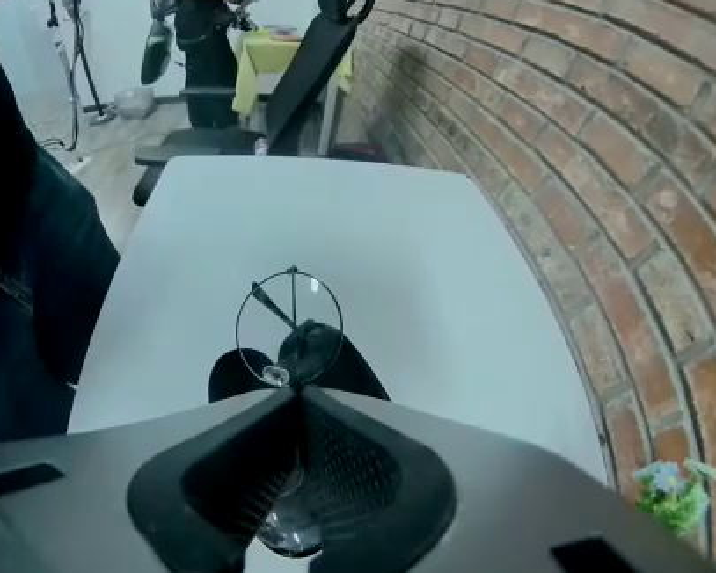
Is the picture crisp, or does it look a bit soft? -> The picture looks a bit soft, with little fine detail in the background.
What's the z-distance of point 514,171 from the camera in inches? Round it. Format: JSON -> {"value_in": 17}
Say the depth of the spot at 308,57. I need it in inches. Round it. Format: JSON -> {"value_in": 25}
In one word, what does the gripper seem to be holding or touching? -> Glasses
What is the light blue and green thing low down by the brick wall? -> It looks like a small bunch of flowers with green leaves.
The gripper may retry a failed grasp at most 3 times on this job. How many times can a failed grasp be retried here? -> A failed grasp can be retried at most 3 times.
